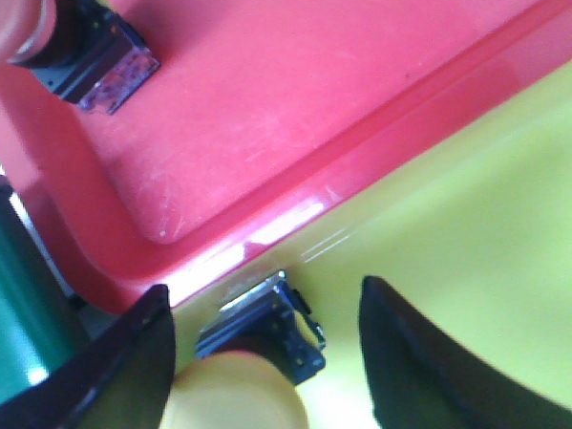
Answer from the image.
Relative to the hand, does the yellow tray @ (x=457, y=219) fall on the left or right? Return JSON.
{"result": "right"}
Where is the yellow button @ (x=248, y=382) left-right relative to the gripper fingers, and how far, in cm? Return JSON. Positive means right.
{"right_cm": -0.6}
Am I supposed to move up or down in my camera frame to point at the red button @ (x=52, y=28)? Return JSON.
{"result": "up"}
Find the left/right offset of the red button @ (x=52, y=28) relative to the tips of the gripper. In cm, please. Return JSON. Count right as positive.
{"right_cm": -6.7}
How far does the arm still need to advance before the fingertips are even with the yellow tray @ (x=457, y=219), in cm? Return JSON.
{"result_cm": 6.5}
